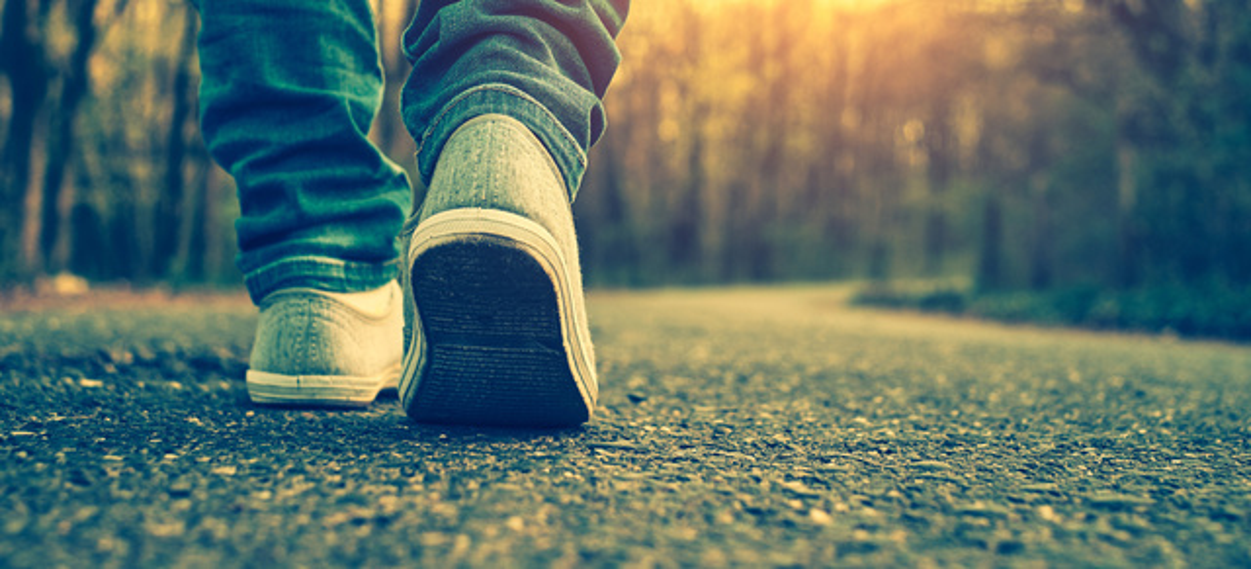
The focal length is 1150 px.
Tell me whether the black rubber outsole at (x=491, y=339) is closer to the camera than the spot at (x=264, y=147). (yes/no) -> Yes
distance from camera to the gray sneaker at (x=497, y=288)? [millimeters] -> 613 mm.
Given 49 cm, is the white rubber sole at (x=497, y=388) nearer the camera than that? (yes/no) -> No
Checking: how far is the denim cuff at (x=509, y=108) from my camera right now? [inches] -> About 26.9 in.
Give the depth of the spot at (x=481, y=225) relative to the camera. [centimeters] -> The spot at (x=481, y=225) sits about 60.4 cm away.
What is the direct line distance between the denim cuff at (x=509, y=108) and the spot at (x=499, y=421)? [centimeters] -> About 18.8 cm, straight-line.
